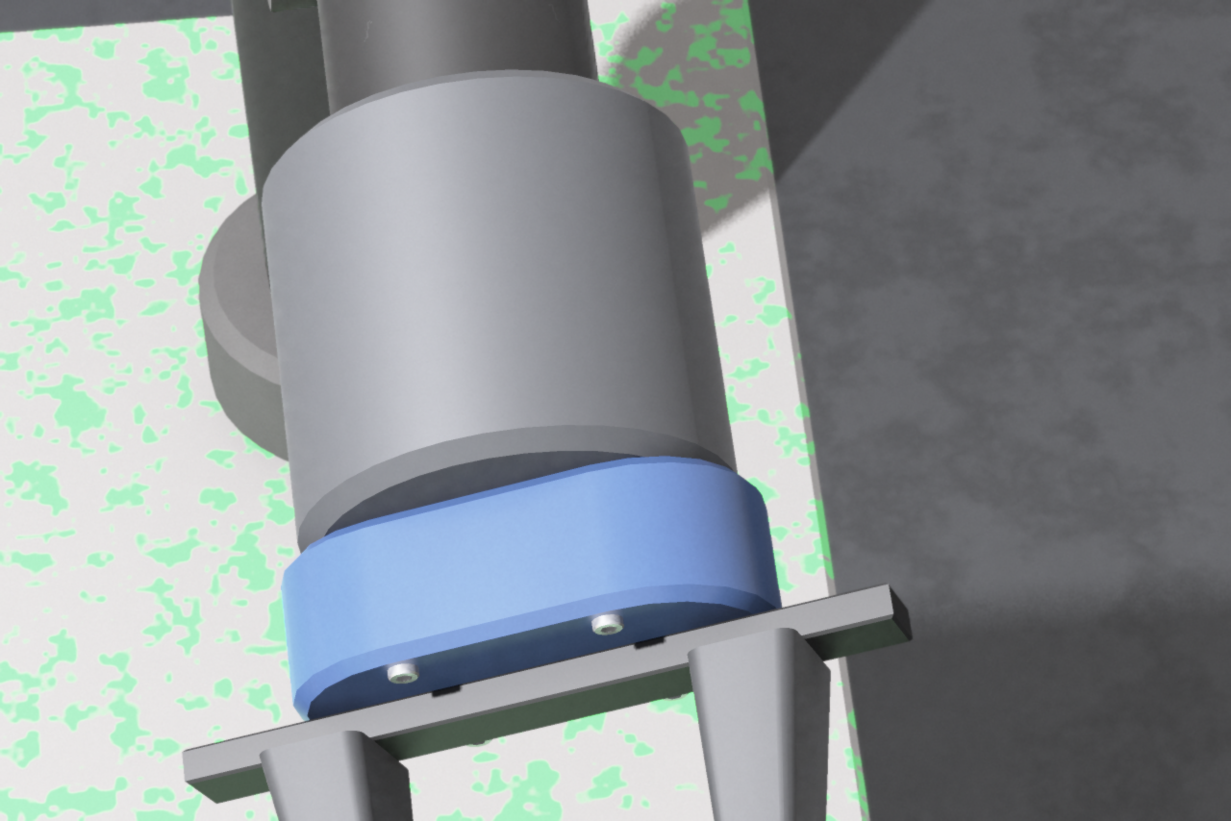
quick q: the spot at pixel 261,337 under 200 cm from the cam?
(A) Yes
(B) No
A

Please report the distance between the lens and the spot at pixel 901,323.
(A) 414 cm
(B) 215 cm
B

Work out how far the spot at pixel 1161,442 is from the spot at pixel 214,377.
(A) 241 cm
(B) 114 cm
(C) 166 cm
B

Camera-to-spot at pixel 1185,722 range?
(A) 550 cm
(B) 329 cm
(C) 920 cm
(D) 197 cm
D

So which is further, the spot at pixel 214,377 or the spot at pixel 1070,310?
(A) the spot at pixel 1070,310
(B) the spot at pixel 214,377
A

